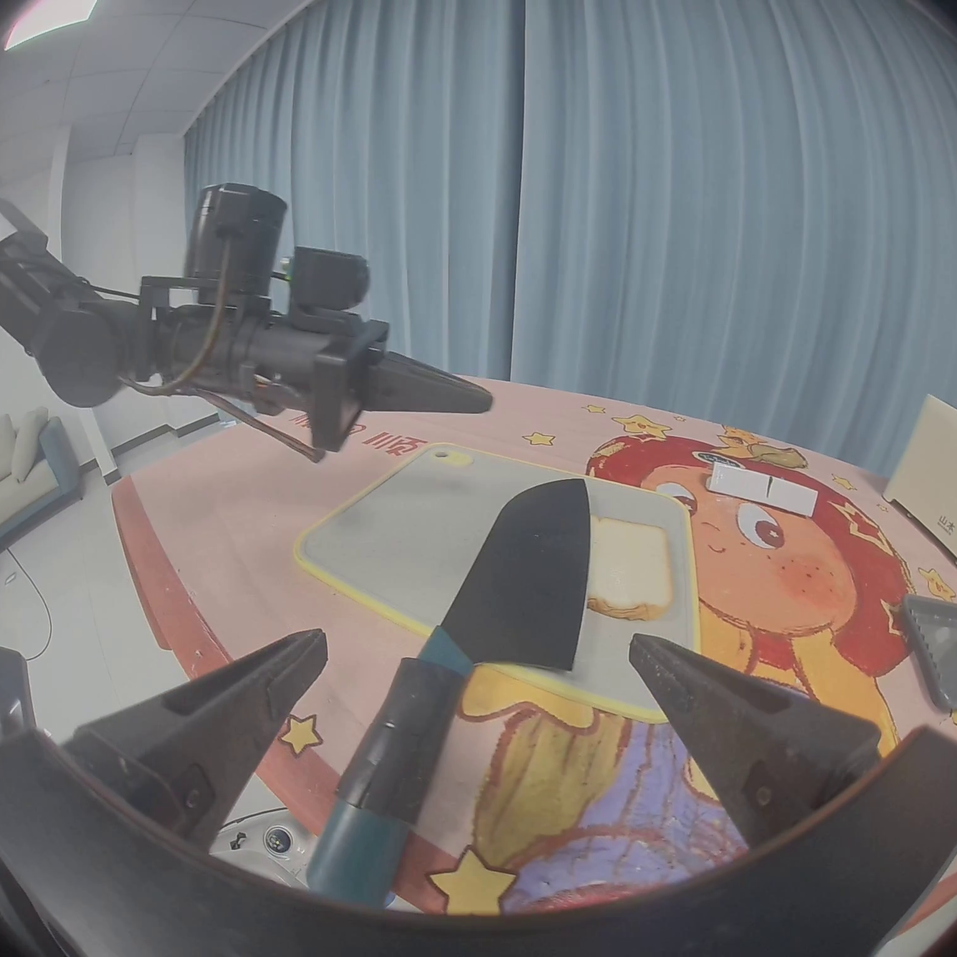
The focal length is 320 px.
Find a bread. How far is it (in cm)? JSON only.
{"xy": [628, 553], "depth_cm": 19.0}
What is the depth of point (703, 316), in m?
0.750
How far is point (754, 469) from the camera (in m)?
0.319
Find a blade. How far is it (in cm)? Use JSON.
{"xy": [516, 609], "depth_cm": 15.9}
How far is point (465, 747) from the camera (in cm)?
10.9
